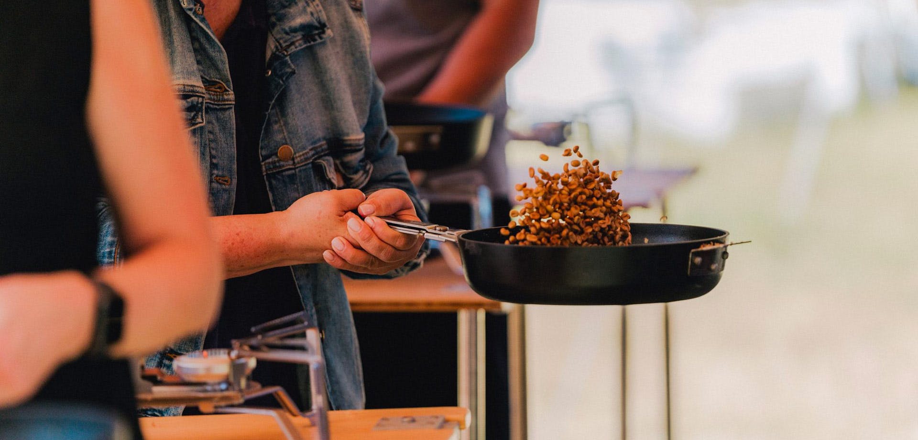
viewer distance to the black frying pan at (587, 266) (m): 1.334
